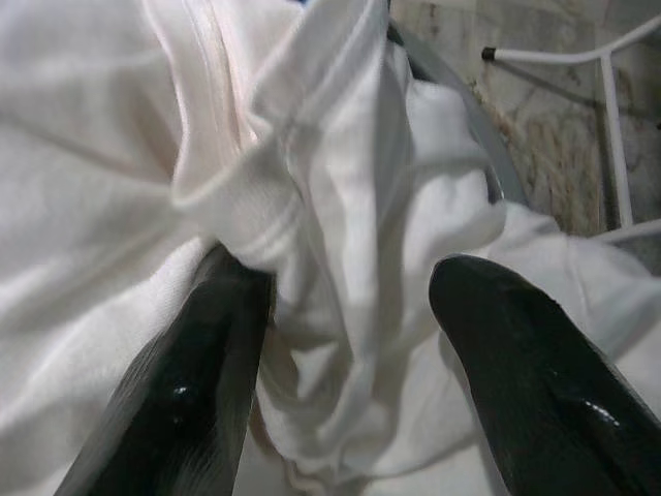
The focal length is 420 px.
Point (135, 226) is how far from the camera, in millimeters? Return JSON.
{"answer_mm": 89}
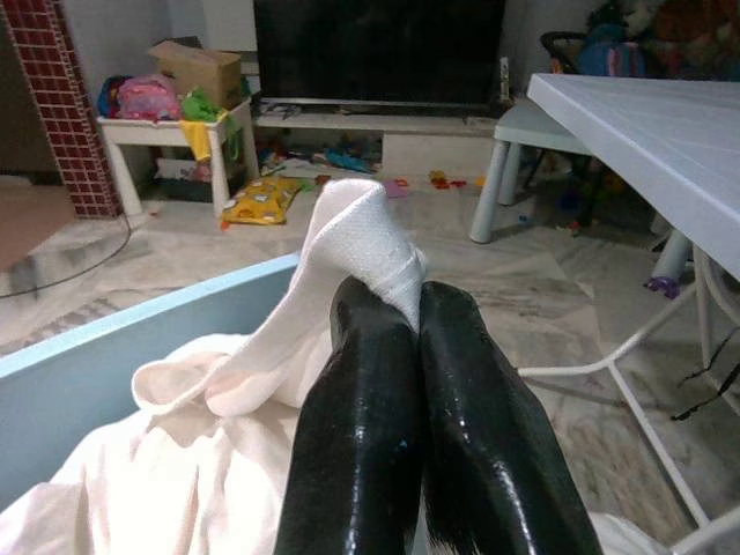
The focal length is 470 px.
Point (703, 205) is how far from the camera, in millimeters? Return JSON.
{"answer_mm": 422}
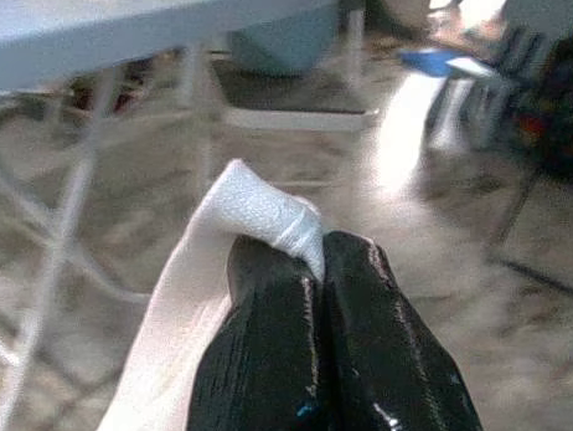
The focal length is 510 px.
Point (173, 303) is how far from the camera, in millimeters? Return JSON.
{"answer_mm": 109}
